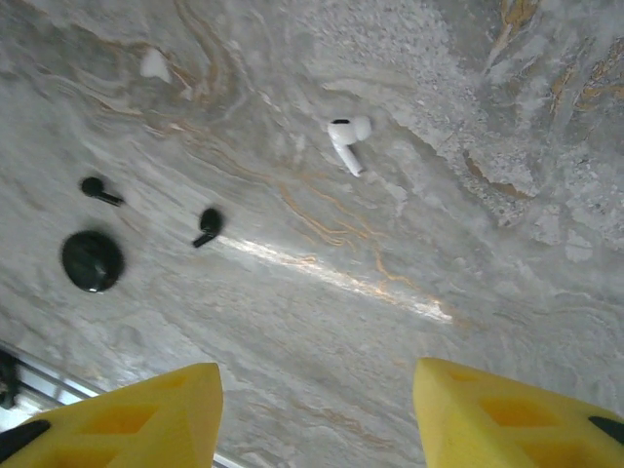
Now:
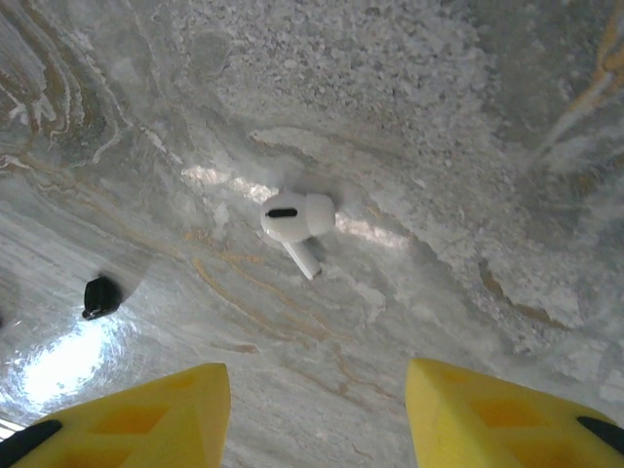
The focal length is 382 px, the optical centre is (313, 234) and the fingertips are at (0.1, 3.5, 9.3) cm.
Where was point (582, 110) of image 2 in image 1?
[501, 45]
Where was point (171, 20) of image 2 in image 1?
[284, 28]
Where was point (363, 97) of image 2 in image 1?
[385, 56]
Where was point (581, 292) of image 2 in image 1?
[531, 165]
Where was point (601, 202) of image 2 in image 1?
[525, 98]
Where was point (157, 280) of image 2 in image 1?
[250, 205]
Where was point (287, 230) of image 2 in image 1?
[342, 133]
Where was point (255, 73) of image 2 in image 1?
[327, 50]
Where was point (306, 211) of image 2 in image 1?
[354, 123]
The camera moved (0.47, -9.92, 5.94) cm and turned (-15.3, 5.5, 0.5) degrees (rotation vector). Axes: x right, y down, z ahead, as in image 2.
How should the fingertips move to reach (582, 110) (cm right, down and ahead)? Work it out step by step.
Same point in image 1: (501, 45)
Lens distortion: small
With the camera's turn undone = (501, 45) rotated by (15.3, -5.5, -0.5) degrees = (486, -94)
Parallax in y = -94 - 110 = -204 px
Pixels from centre = -94 - 234 = -328 px
Depth = (focal length * move down - pixels from centre * move ahead) / parallax = (382 * (-9.92) - (-328) * 5.94) / (-204) = (-3789.44 - (-1948.32)) / (-204) = -1841.12 / (-204) = 9.0 cm
Right of the camera = (x - centre x) * depth / focal length = (582 - 313) * 9.0 / 382 = 6.3 cm
Down from the camera = (y - centre y) * depth / focal length = (110 - 234) * 9.0 / 382 = -2.9 cm
Offset = (right, down, depth) - fingertips = (6.3, -2.9, 9.0) - (0.1, 3.5, 9.3) = (6.2, -6.4, -0.3) cm
Between the fingers? no
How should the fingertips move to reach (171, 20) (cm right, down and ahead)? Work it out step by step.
Same point in image 1: (284, 28)
Lens distortion: small
With the camera's turn undone = (284, 28) rotated by (15.3, -5.5, -0.5) degrees = (233, -134)
Parallax in y = -134 - 20 = -154 px
Pixels from centre = -134 - 234 = -368 px
Depth = (focal length * move down - pixels from centre * move ahead) / parallax = (382 * (-9.92) - (-368) * 5.94) / (-154) = (-3789.44 - (-2185.92)) / (-154) = -1603.52 / (-154) = 10.4 cm
Right of the camera = (x - centre x) * depth / focal length = (171 - 313) * 10.4 / 382 = -3.9 cm
Down from the camera = (y - centre y) * depth / focal length = (20 - 234) * 10.4 / 382 = -5.8 cm
Offset = (right, down, depth) - fingertips = (-3.9, -5.8, 10.4) - (0.1, 3.5, 9.3) = (-4.0, -9.3, 1.1) cm
Between the fingers? no
